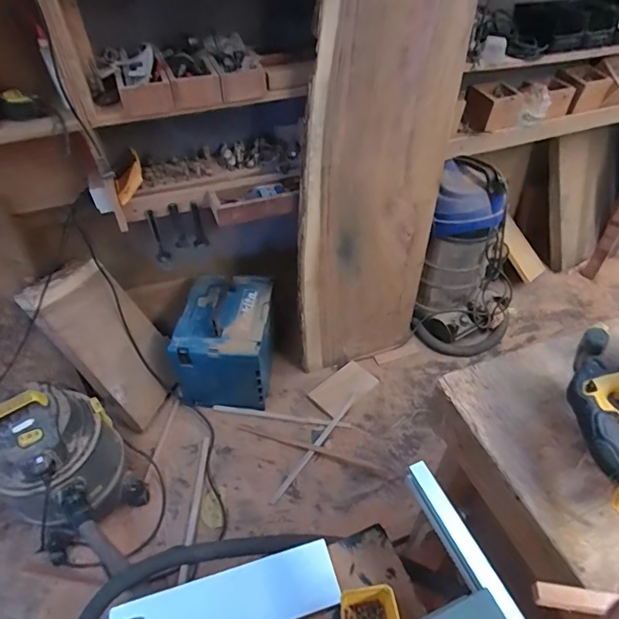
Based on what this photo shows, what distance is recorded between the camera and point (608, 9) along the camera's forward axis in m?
1.693

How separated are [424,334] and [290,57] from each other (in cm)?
120.9

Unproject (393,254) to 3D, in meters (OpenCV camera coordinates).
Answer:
(0.308, -0.202, 1.658)

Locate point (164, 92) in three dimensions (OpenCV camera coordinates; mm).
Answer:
(-360, -538, 1120)

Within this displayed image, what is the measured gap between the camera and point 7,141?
3.467ft

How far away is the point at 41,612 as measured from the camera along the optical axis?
4.111 feet

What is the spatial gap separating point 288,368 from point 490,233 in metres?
0.949

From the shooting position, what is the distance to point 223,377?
5.156 feet

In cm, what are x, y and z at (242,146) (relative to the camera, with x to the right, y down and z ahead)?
(-22.0, -53.6, 148.5)

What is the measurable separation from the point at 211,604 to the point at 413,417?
1.095m

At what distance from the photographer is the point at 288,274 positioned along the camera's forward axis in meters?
2.042

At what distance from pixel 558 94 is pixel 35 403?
214.9 centimetres

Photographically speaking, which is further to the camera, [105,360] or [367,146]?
[105,360]

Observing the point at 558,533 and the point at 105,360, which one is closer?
the point at 558,533

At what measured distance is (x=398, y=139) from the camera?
1348 mm

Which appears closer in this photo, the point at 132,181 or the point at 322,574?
the point at 322,574

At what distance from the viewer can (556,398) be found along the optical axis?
68.3 centimetres

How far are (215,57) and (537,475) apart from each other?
4.263ft

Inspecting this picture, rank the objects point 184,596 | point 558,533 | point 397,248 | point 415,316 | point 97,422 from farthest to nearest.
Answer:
point 415,316 > point 397,248 > point 97,422 > point 184,596 > point 558,533

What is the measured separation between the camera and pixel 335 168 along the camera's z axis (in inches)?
53.02

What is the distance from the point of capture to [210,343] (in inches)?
59.62

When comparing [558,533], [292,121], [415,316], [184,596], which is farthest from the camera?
[415,316]

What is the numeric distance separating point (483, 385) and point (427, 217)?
3.344 ft
